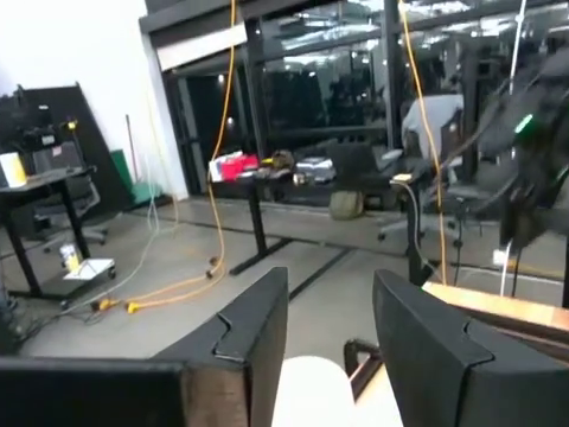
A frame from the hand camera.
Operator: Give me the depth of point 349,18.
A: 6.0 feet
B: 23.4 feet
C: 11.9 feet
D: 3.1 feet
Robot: C
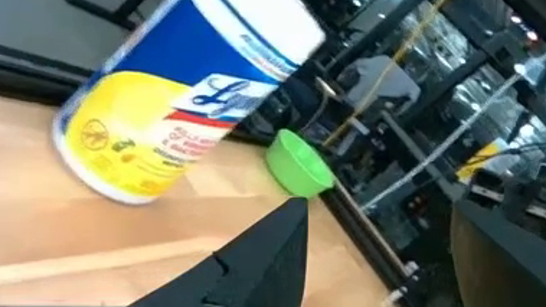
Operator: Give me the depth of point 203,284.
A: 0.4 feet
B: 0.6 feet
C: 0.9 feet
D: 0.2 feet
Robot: D
